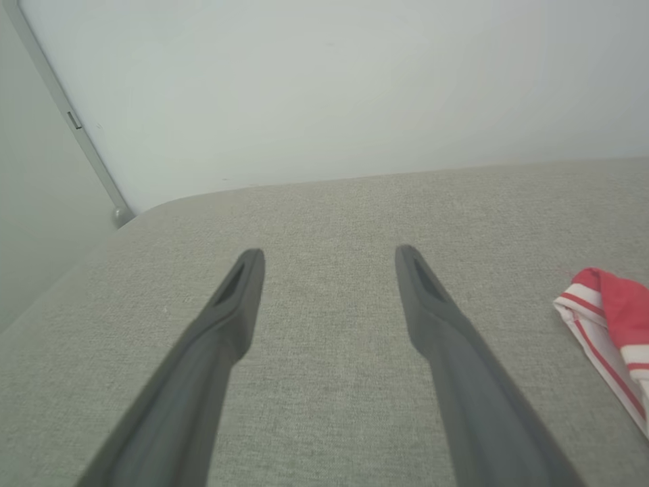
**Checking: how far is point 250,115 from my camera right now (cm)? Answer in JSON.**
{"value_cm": 64.5}

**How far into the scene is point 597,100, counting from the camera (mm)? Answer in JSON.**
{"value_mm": 506}

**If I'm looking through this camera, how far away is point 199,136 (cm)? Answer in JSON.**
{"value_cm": 69.5}

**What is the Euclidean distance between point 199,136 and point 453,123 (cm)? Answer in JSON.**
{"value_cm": 50.7}

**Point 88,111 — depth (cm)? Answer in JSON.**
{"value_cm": 70.8}

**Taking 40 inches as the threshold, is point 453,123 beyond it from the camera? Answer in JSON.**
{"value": false}

